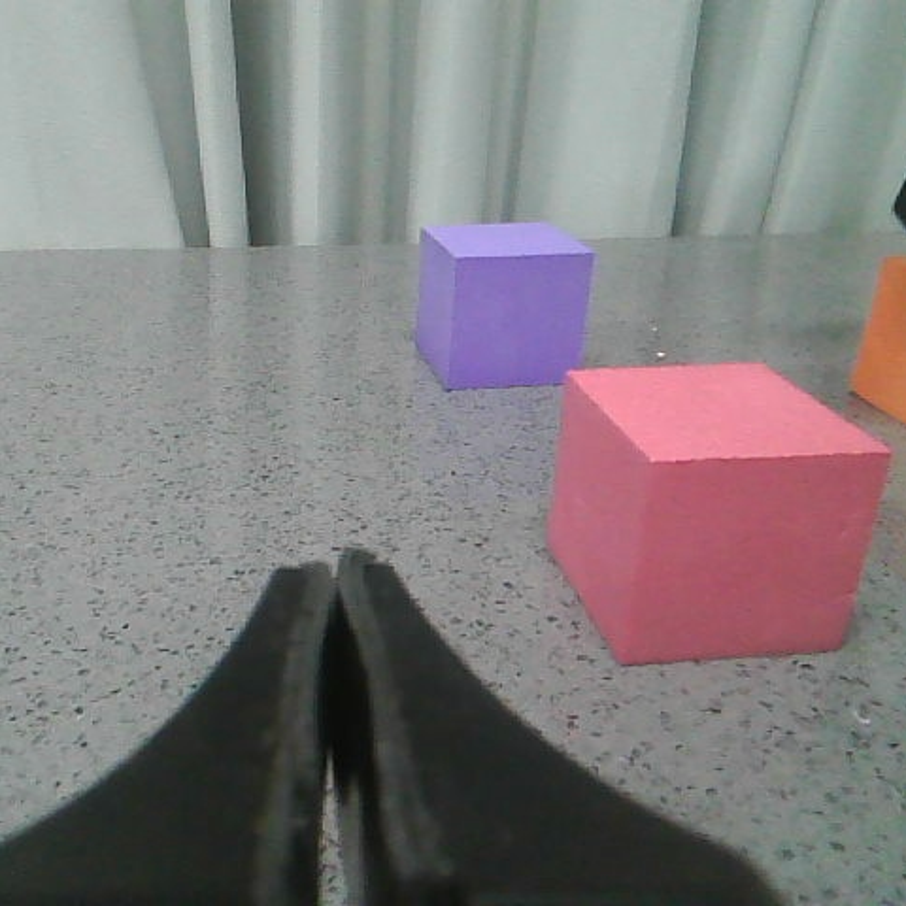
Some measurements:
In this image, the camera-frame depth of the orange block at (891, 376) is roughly 37.9 centimetres.
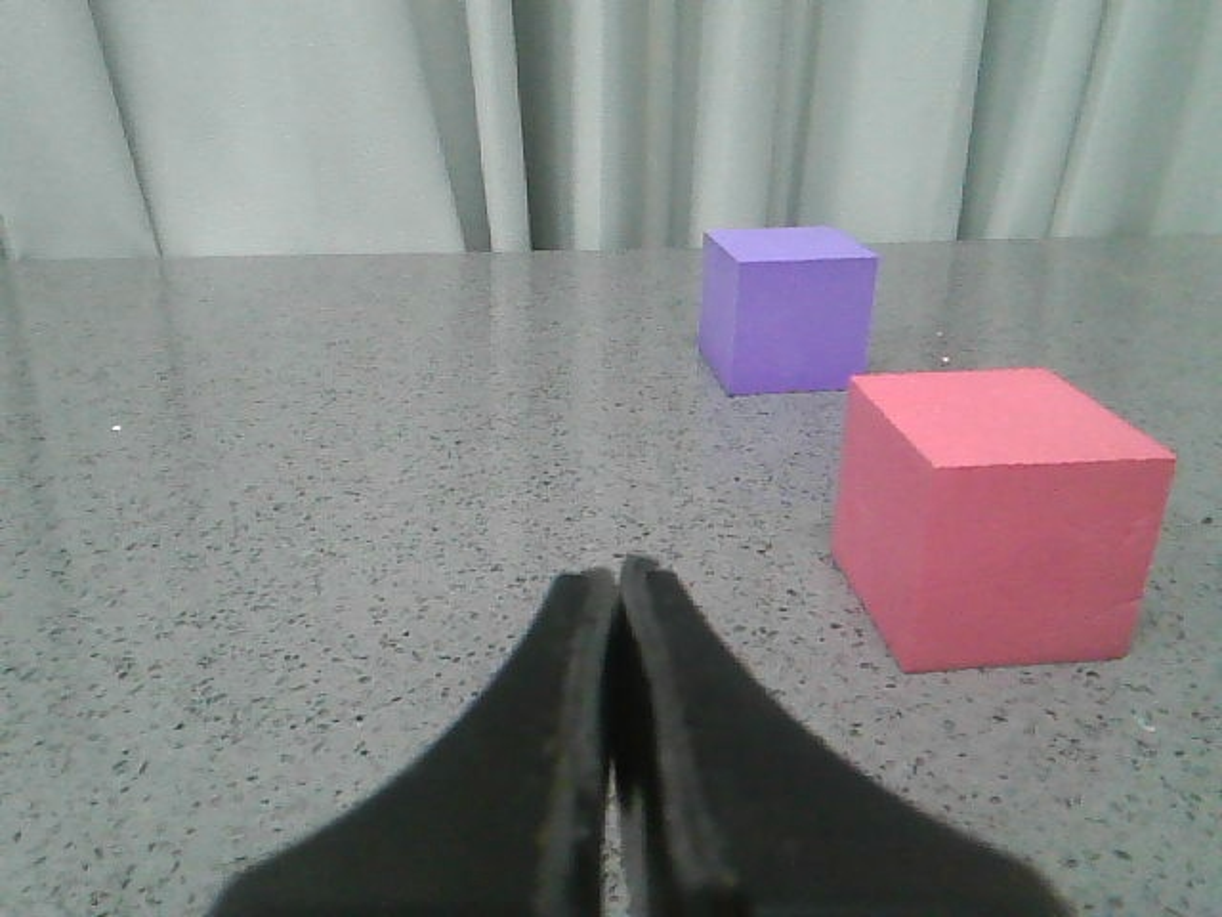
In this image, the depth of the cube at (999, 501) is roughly 22.2 centimetres.
